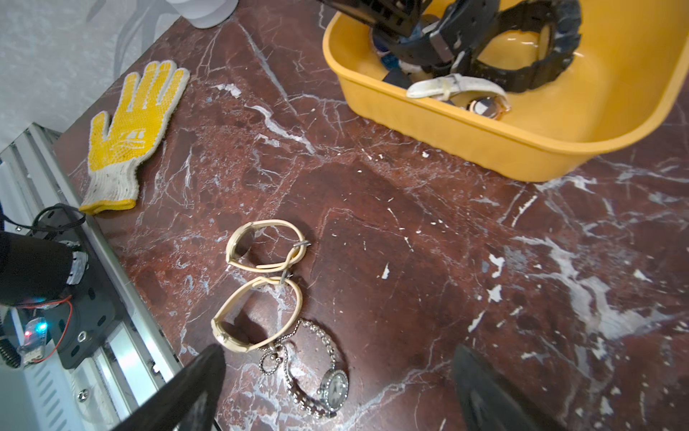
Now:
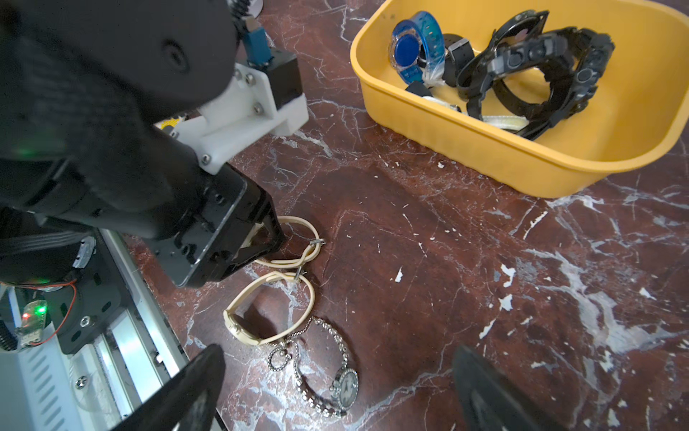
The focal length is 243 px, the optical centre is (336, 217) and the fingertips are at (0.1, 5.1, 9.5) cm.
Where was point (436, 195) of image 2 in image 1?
[421, 186]
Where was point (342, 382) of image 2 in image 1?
[330, 384]
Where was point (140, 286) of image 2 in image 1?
[133, 298]
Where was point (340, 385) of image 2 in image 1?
[328, 387]
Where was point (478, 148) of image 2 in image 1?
[460, 135]
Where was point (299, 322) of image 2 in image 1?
[287, 325]
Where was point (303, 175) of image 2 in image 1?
[286, 175]
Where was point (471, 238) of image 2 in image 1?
[458, 229]
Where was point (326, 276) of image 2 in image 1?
[313, 277]
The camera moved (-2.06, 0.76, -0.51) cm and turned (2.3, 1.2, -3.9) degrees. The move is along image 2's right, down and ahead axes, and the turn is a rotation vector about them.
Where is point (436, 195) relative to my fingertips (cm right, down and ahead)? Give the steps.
In image 1: (421, 186)
Lens distortion: small
With the camera's turn undone = (421, 186) rotated by (-2.3, -1.2, 3.9) degrees = (417, 202)
Disparity in x = 417 - 436 = -19 px
Pixels from centre = 417 - 336 = 81 px
Depth = (focal length · move right - pixels from centre · move ahead) / disparity = (243 · (-2.06) - 81 · (-0.51)) / (-19) = (-500.58 - (-41.31)) / (-19) = -459.27 / (-19) = 24.2 cm
Right of the camera ≈ 9.9 cm
Down from the camera ≈ -2.0 cm
From the fingertips = (right, down, depth) - fingertips = (9.9, -2.0, 24.2) - (0.1, 5.1, 9.5) = (9.8, -7.1, 14.7) cm
Would closing now pinch that exact spot? no
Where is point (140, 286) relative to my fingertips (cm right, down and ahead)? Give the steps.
In image 1: (133, 298)
Lens distortion: small
With the camera's turn undone = (133, 298) rotated by (-2.3, -1.2, 3.9) degrees = (116, 296)
Disparity in x = 116 - 140 = -24 px
Pixels from centre = 116 - 336 = -220 px
Depth = (focal length · move right - pixels from centre · move ahead) / disparity = (243 · (-2.06) - (-220) · (-0.51)) / (-24) = (-500.58 - 112.2) / (-24) = -612.78 / (-24) = 25.5 cm
Right of the camera ≈ -20.6 cm
Down from the camera ≈ 6.8 cm
From the fingertips = (right, down, depth) - fingertips = (-20.6, 6.8, 25.5) - (0.1, 5.1, 9.5) = (-20.7, 1.7, 16.0) cm
Would closing now pinch that exact spot? no
